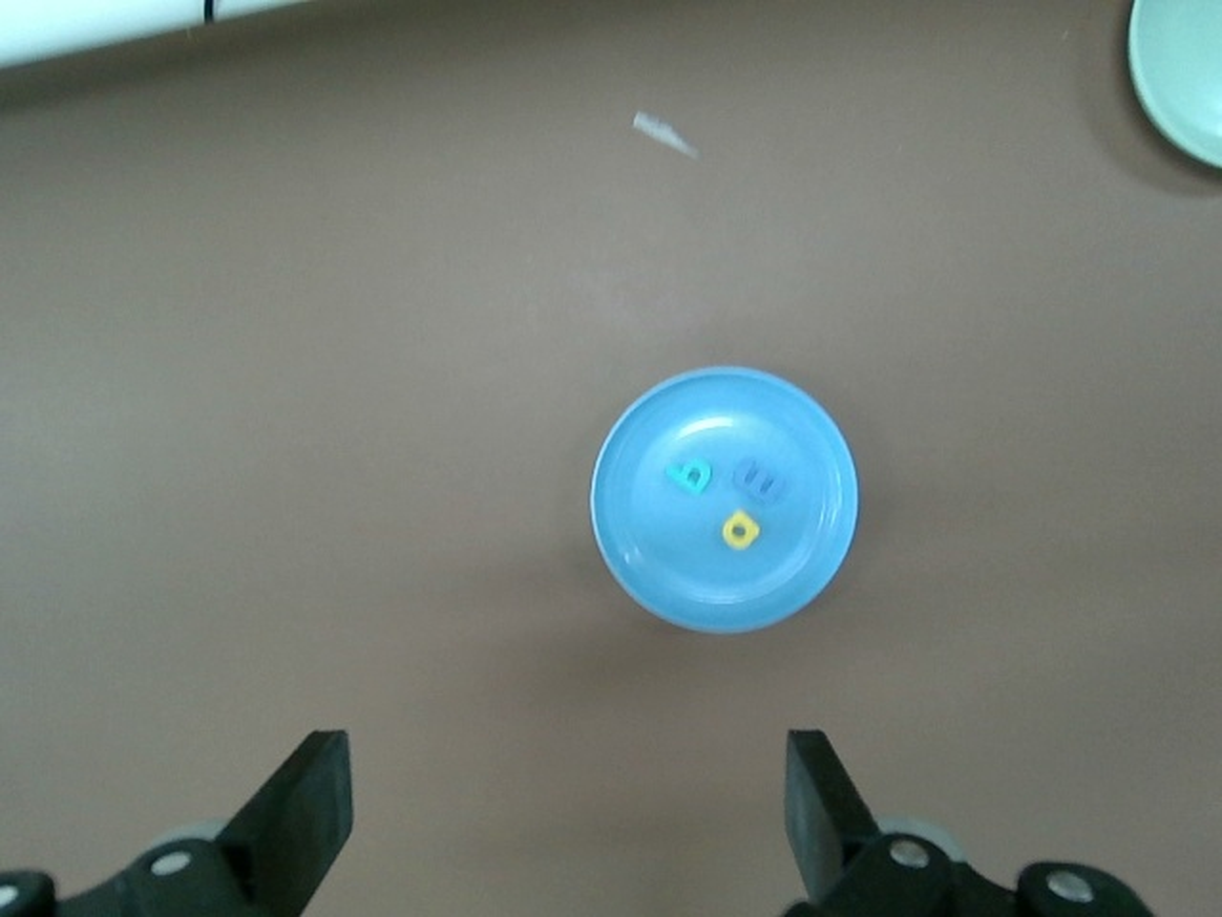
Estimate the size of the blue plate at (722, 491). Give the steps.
Physical size ≈ 19.5 cm
Opposite edges: (590, 499), (856, 499)
Size in the image = 856 - 590 = 266 px
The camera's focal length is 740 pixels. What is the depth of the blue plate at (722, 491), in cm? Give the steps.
Distance from the camera = focal length × physical size / size in the image = 740 × 19.5 / 266 = 54.2 cm
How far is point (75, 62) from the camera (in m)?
0.573
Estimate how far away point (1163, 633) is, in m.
0.562
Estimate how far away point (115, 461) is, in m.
0.600
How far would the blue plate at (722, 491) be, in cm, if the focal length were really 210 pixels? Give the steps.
Distance from the camera = focal length × physical size / size in the image = 210 × 19.5 / 266 = 15.4 cm
